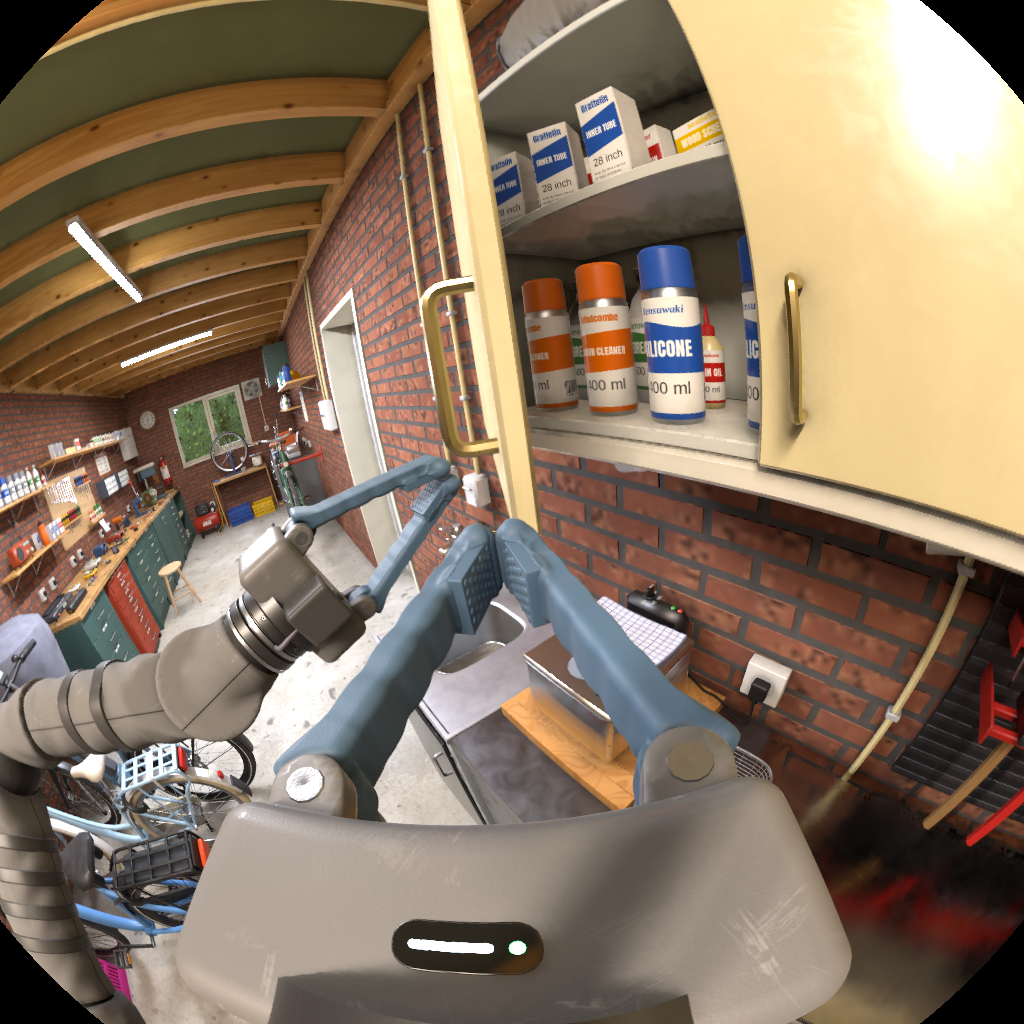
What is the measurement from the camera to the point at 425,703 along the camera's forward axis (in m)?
0.838

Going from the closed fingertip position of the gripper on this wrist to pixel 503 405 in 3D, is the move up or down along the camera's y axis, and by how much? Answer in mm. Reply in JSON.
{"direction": "up", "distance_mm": 71}

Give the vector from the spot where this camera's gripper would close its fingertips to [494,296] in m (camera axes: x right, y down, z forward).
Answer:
(-0.003, -0.123, -0.004)

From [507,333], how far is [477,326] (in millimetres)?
80

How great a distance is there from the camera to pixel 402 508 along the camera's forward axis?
2019 mm

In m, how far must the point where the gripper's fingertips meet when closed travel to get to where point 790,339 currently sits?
0.231

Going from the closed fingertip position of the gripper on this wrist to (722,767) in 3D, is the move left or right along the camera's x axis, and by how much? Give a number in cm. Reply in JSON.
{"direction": "right", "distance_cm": 4.4}

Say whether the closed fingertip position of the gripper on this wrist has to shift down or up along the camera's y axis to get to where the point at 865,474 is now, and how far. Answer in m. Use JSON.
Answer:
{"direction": "up", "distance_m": 0.045}

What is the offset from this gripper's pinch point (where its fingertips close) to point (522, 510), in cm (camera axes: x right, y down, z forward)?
(1.1, -1.9, 4.0)

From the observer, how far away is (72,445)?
224.5 cm

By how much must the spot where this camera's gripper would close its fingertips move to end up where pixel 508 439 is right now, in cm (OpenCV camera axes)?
(0.4, -5.5, 2.4)

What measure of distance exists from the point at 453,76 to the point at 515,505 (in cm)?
25.4

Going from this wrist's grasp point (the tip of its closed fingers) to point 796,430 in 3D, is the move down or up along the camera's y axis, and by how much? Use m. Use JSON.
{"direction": "up", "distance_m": 0.080}

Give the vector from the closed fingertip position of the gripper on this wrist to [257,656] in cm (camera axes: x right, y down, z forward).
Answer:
(-16.4, 7.8, 3.7)

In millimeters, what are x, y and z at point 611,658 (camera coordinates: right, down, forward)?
(25, 37, 92)

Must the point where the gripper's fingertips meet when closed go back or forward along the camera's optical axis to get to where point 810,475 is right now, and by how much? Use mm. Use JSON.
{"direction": "forward", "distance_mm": 69}

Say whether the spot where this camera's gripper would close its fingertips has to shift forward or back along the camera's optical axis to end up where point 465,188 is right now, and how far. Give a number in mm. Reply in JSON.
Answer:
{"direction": "back", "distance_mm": 26}

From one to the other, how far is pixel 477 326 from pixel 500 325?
0.079 meters

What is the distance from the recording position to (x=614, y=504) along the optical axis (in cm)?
79.7

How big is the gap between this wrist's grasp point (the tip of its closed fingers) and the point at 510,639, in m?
1.078
